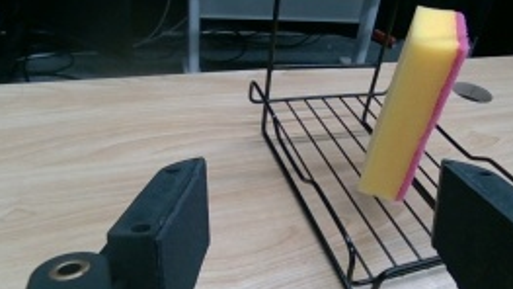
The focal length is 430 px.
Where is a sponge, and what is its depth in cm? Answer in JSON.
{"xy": [414, 102], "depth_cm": 23.8}
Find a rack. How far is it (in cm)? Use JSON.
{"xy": [336, 157], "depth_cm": 37.2}
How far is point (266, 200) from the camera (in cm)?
31.9
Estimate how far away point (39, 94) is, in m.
0.39
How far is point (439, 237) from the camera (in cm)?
9.9
